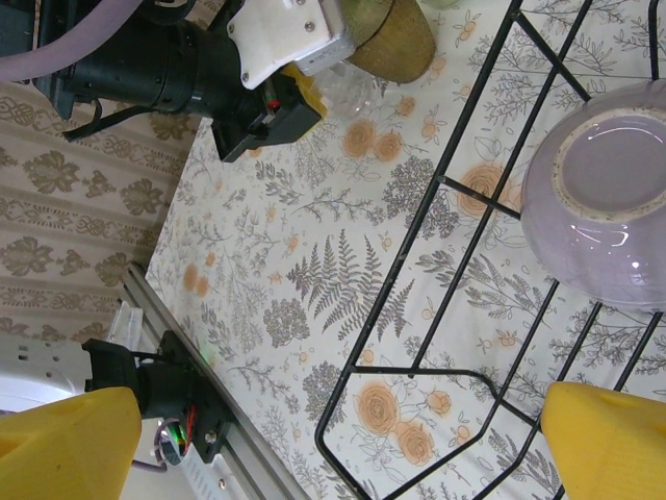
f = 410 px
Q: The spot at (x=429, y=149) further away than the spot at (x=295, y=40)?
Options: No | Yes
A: Yes
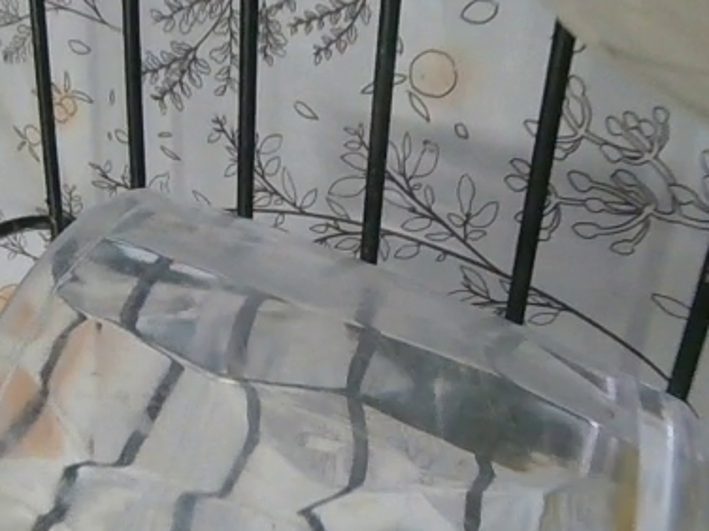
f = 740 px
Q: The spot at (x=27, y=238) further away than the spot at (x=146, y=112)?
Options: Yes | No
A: Yes
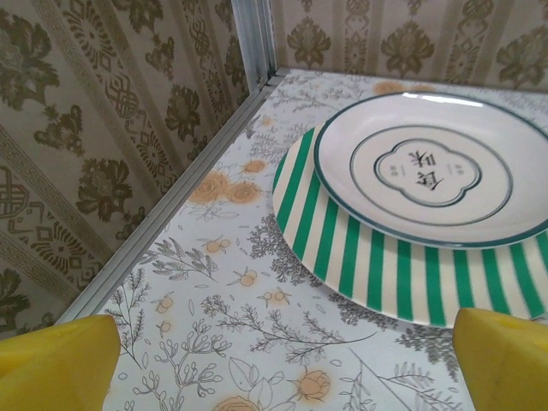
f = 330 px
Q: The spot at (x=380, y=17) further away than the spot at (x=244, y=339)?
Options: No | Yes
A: Yes
